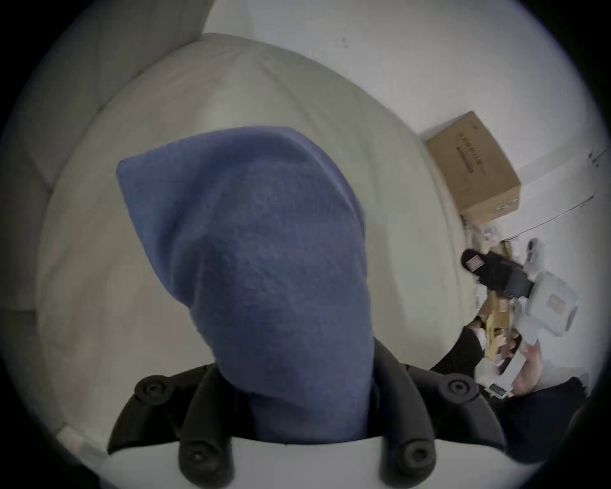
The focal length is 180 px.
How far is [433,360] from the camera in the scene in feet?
0.938

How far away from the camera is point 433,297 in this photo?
1.124 feet

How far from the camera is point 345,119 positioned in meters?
0.392

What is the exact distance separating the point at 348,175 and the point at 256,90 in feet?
0.839

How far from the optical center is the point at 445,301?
378 mm

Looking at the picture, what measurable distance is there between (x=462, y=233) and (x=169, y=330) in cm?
116.7

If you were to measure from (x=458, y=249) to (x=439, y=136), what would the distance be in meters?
0.927

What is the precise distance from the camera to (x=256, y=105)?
24.8 centimetres

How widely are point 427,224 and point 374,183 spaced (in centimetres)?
24.1

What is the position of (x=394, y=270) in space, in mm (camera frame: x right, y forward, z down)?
(150, 283, 43)

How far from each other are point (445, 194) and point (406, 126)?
0.492 m

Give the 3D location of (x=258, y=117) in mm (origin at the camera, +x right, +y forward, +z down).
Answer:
(-77, 241, -208)

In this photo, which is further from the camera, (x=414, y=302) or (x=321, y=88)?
(x=321, y=88)

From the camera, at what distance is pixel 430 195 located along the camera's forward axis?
1.803 ft

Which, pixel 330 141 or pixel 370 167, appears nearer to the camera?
pixel 330 141

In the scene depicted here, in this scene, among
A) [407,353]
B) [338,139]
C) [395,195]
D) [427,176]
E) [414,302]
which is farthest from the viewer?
[427,176]

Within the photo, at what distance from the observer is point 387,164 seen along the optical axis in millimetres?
416

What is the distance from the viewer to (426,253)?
1.245 ft

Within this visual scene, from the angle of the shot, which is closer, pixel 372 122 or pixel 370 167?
pixel 370 167

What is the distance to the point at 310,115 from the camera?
31.4cm

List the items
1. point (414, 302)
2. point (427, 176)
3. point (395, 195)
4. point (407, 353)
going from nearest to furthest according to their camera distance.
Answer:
point (407, 353)
point (414, 302)
point (395, 195)
point (427, 176)

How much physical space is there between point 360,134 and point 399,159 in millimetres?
180

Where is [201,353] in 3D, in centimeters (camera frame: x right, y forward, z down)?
(-9.5, 12.9, 9.9)
